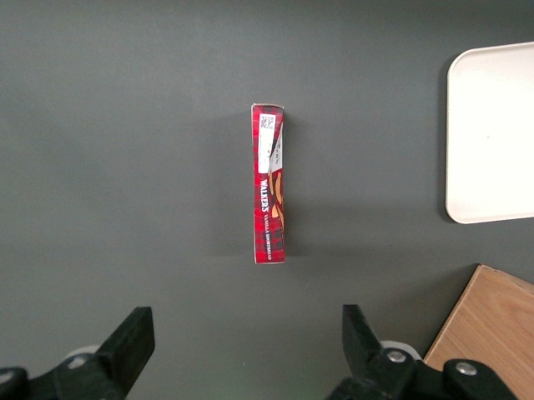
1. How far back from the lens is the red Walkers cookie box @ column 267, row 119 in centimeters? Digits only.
39.7
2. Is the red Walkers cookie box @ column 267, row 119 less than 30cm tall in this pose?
Yes.
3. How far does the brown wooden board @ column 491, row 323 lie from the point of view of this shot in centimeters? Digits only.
49.2
